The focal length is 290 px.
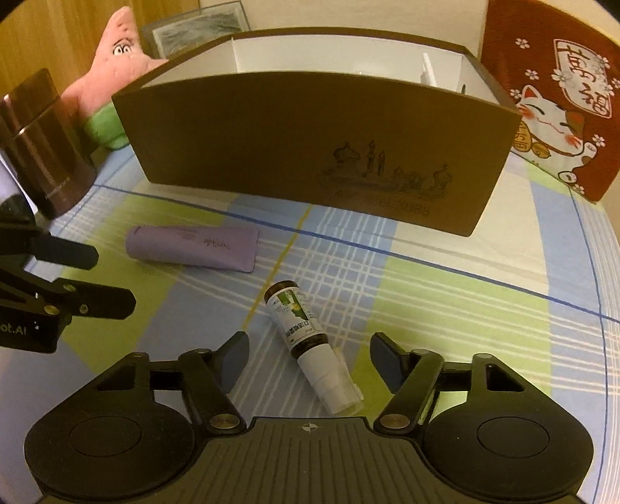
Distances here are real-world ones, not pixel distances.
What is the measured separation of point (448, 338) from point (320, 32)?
1.283 feet

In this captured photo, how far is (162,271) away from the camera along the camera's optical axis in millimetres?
214

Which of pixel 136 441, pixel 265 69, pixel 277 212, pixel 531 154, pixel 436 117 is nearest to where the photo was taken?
pixel 136 441

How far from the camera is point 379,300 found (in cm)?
19.1

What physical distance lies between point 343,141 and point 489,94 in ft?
0.462

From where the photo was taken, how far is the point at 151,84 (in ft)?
0.765

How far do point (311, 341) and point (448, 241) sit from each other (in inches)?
5.59

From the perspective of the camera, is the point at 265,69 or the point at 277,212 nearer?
the point at 277,212

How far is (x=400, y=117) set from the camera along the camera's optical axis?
0.155 metres

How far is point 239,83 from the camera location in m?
0.163

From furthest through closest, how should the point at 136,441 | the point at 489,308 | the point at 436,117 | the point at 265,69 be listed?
the point at 265,69 > the point at 489,308 > the point at 436,117 > the point at 136,441

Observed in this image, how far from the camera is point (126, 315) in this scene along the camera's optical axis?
13.8 centimetres

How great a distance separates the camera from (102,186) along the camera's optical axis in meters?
0.301

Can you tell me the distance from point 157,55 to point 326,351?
0.579 m

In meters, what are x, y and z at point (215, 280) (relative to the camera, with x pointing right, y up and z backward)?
(-0.069, -0.009, -0.207)

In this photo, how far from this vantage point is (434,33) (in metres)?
0.366

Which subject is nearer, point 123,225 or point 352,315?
point 352,315

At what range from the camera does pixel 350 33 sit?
0.286 metres

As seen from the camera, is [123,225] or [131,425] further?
[123,225]

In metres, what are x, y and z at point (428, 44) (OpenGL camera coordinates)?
(0.153, 0.286, -0.264)

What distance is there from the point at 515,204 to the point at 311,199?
211 mm

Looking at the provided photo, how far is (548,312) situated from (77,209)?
20.28 inches

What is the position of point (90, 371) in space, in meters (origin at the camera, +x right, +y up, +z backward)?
(-0.166, -0.079, -0.163)
